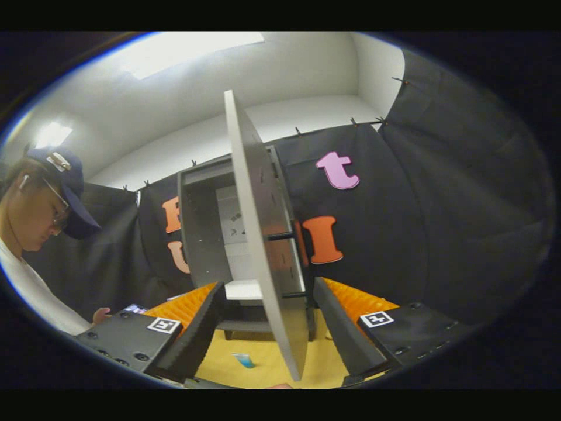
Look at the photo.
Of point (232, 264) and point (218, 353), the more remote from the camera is point (232, 264).
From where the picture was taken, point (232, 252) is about 939 mm away.
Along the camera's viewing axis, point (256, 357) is 507 mm out.
